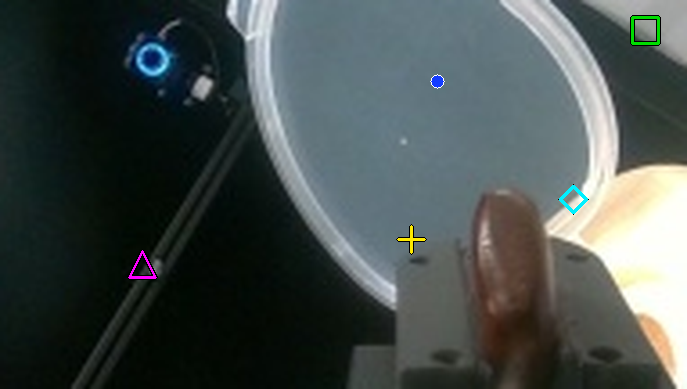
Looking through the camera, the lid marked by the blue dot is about 23.6 cm away.
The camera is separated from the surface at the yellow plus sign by 29.6 cm.
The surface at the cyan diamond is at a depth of 22.2 cm.
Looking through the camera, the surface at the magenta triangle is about 129.4 cm away.
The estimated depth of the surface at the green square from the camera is 189.2 cm.
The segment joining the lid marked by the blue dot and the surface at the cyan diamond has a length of 5.4 cm.
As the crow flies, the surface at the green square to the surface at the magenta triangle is 132.7 cm.
